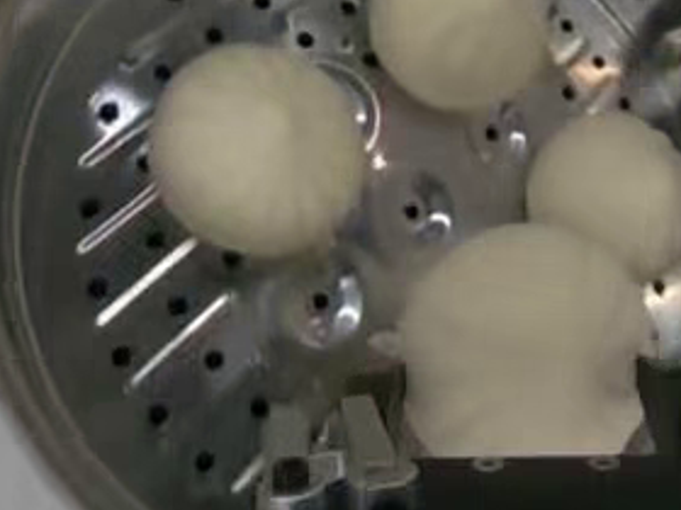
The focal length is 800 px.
**Question:** What is the depth value of the spot at pixel 356,168?
**Answer:** 27.9 centimetres

**Question:** The spot at pixel 188,372 is how far from the spot at pixel 363,42?
**Answer:** 14.8 centimetres

**Question:** Estimate the camera's range to the spot at pixel 363,42.
**Answer:** 33.4 centimetres

**Question:** What distance separates the spot at pixel 375,35 from the spot at pixel 205,251?
**Answer:** 10.3 centimetres

**Question:** Quick sanity check: the spot at pixel 188,372 more than 70 centimetres out from the camera? Yes or no?
**Answer:** no

**Question:** What's the straight distance from the spot at pixel 356,168 over to the spot at pixel 363,61?
**Answer:** 7.4 centimetres

